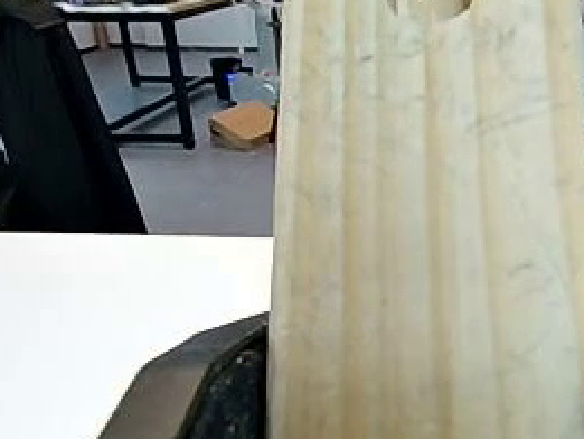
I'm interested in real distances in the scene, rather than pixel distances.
The direct distance between the point at (350, 370) and the point at (538, 437) works out to 22 mm.
The real-world distance between the point at (377, 131) and the point at (300, 267) is approximately 19 mm.
The distance from the camera to the point at (538, 437) comes out to 68 mm.
Seen from the camera, the point at (379, 131) lies at a depth of 85 mm.
The photo places the point at (300, 267) at a depth of 82 mm.
